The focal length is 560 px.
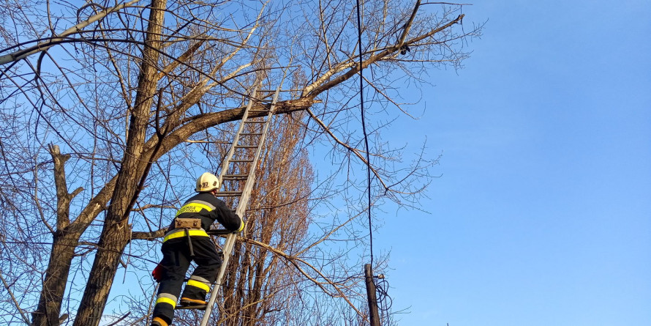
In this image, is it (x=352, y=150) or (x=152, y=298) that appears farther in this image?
(x=352, y=150)

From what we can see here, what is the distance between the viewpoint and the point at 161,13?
6172 millimetres

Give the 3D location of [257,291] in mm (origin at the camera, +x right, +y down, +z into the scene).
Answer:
(-1220, 2308, 10094)

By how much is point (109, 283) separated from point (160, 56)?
7.55ft

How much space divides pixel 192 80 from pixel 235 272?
17.3ft

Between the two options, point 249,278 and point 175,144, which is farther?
point 249,278

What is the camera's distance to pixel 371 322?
5621mm

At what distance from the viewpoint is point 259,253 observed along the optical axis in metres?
10.6

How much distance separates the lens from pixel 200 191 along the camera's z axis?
519cm

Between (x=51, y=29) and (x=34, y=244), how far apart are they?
1462 mm

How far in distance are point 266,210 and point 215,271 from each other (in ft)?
19.7

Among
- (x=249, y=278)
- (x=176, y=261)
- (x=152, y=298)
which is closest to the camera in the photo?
(x=176, y=261)

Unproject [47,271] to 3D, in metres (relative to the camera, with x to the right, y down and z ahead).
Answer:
(-2.28, 0.89, 4.59)

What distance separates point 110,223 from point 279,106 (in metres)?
2.10

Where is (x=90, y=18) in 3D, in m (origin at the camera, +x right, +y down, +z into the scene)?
(-1.60, -0.98, 3.82)

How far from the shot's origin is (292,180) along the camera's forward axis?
37.6 feet

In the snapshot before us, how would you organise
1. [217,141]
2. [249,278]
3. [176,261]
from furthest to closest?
[249,278] → [217,141] → [176,261]

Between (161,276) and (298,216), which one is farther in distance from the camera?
(298,216)

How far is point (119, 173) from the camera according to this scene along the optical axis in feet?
18.6

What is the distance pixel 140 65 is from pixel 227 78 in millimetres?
808

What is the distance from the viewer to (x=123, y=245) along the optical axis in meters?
5.59

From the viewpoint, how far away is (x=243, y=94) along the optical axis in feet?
11.9

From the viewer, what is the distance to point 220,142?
6637mm
